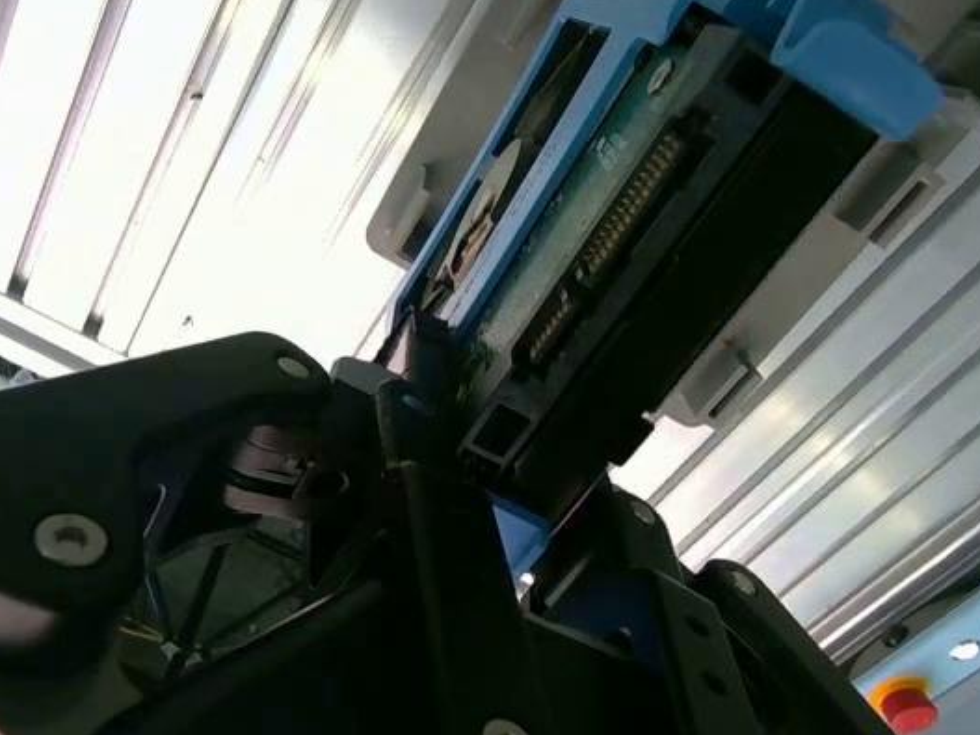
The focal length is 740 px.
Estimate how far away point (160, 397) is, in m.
0.094
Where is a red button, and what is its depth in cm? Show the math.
Location: (910, 709)
Edge pixels: (895, 691), (923, 730)
Size in pixels = sqrt((923 - 895)^2 + (730 - 691)^2) = 48 px
True size ≈ 2.9 cm
Depth = focal length * true size / size in pixels = 740 * 2.9 / 48 = 44.7 cm
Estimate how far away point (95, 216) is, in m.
0.352
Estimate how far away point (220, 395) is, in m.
0.099
